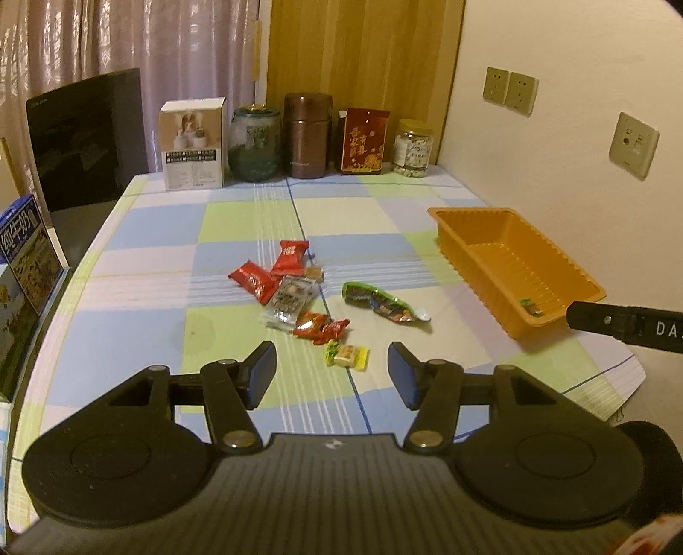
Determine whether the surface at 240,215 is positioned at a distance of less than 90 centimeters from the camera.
Yes
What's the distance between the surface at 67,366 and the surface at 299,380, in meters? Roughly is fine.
Approximately 0.28 meters
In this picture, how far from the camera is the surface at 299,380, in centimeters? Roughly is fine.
Approximately 31 centimeters
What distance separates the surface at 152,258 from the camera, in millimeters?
Approximately 435 millimeters
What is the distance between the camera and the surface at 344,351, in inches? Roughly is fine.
Approximately 13 inches
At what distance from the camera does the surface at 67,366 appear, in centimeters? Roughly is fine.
Approximately 26 centimeters
